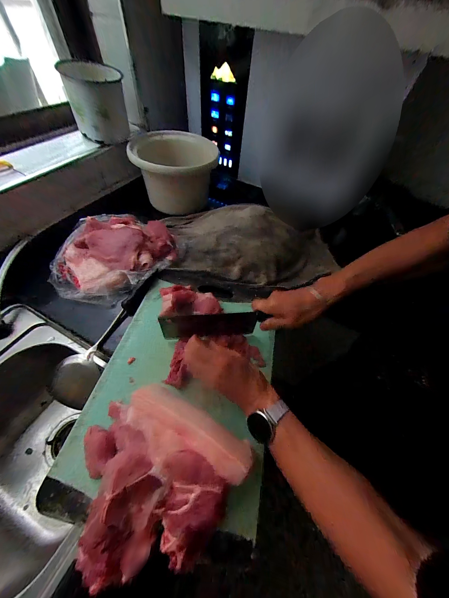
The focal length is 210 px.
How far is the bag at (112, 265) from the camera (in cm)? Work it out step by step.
Edges: (52, 260), (172, 260)
Actual size ~ 28.8 cm
Apparent size = 172 - 52 = 120 px
Depth = focal length * actual size / apparent size = 210 * 28.8 / 120 = 50.4 cm
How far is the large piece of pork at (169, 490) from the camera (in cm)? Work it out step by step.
Edges: (160, 385), (92, 595)
Actual size ~ 28.6 cm
Apparent size = sqrt((160 - 92)**2 + (595 - 385)**2) = 221 px
Depth = focal length * actual size / apparent size = 210 * 28.6 / 221 = 27.2 cm
